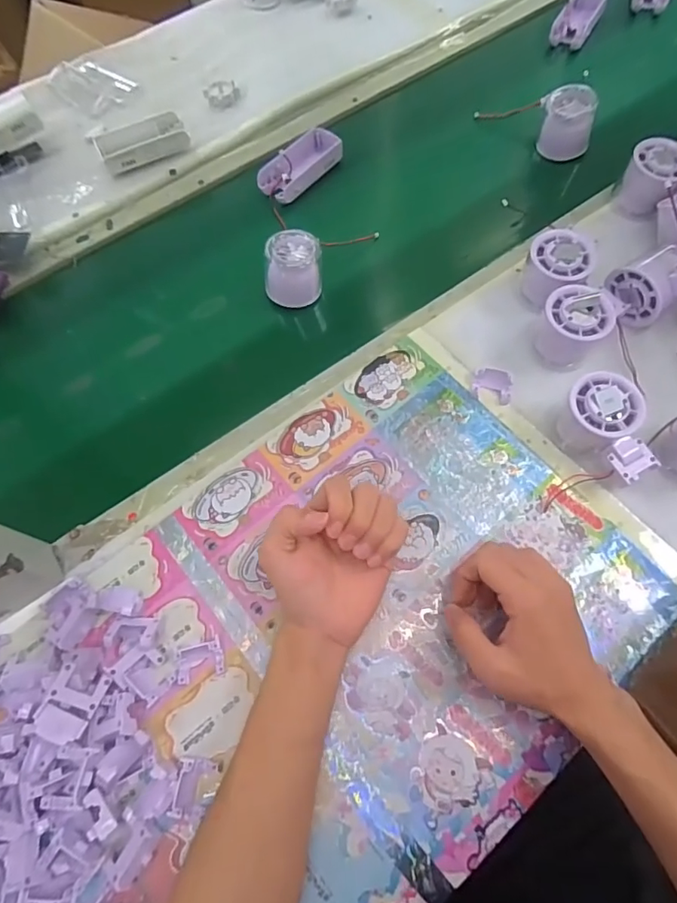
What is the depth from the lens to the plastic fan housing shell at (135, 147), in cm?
61.8
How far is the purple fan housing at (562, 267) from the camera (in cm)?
48.8
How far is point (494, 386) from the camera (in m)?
0.460
